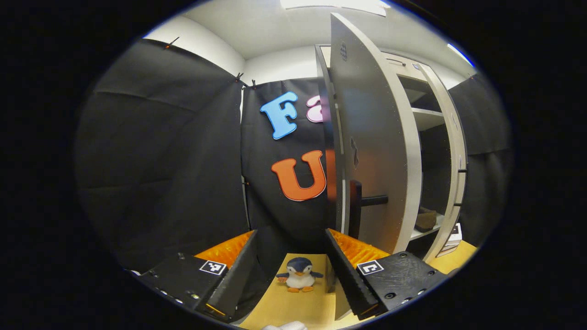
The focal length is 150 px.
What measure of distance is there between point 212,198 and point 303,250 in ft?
2.510

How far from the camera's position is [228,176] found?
79.6cm

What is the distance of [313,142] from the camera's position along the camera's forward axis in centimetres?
92.6

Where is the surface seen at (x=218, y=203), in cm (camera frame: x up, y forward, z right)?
(-22.7, 69.3, -40.0)

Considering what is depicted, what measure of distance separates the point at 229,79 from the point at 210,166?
2.211 ft

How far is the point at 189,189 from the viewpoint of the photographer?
1.722ft

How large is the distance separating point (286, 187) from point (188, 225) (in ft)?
2.104

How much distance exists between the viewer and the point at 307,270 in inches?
17.32

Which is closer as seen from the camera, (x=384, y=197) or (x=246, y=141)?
(x=384, y=197)

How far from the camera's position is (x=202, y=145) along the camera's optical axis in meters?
0.617

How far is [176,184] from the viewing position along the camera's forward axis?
46.5 cm

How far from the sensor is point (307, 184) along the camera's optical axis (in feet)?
3.039

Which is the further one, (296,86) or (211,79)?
(296,86)

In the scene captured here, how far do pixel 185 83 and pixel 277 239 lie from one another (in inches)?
48.77

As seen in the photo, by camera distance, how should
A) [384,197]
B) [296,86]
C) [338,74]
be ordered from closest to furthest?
[384,197], [338,74], [296,86]

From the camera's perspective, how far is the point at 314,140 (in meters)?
0.925

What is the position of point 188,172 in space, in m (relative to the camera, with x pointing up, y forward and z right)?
(-0.030, 0.533, -0.464)

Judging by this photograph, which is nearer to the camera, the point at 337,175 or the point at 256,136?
the point at 337,175

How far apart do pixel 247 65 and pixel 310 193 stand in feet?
5.743

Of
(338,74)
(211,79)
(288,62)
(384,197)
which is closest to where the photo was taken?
(384,197)

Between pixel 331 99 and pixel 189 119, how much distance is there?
0.614 metres

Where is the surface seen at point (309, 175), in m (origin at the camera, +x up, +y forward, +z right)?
(-0.066, 0.925, 0.107)

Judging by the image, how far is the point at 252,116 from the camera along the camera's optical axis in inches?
37.37
